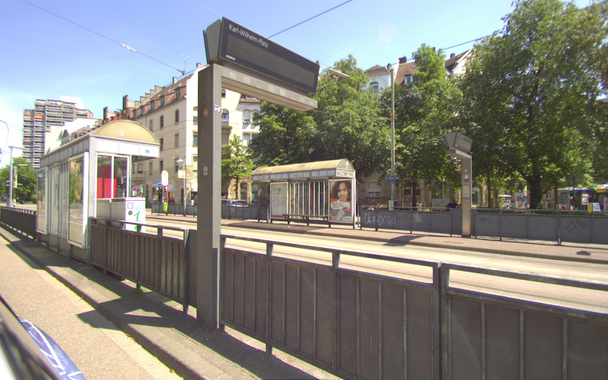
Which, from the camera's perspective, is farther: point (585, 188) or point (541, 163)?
point (585, 188)

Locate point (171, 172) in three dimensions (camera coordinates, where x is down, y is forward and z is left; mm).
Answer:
(-2406, 46583, 18808)

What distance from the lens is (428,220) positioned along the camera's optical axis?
1134 centimetres

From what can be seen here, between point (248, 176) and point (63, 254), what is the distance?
1496 inches

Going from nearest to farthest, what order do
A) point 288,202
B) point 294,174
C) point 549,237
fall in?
1. point 549,237
2. point 294,174
3. point 288,202

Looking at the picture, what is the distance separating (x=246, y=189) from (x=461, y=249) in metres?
39.0

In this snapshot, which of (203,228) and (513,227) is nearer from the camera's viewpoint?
(513,227)

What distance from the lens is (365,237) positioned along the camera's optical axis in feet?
35.8

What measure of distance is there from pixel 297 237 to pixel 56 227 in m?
7.47

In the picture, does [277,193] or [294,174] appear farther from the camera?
[277,193]

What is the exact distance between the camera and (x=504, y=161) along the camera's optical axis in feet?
64.8

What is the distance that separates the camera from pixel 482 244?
29.4 ft

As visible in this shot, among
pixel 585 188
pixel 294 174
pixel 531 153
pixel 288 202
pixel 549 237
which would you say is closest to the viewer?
pixel 549 237

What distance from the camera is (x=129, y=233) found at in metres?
4.76

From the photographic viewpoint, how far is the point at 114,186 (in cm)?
680

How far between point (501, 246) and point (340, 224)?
6376 mm

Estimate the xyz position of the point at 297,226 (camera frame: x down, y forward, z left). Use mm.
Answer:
(1738, 15126, 86)

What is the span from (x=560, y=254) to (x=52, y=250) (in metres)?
12.7

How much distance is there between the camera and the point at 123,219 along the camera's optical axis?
5.16m

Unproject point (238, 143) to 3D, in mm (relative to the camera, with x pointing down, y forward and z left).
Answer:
(-5802, 41738, 8063)

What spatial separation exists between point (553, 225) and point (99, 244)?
11.3 metres

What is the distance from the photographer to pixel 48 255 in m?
7.64

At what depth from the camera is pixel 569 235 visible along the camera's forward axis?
8765mm
